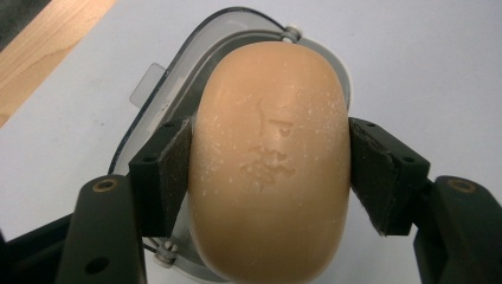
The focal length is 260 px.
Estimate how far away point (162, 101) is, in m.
0.13
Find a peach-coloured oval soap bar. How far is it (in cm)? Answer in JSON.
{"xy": [269, 181], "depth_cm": 7.9}
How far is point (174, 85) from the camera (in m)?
0.13
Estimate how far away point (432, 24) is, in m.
0.18
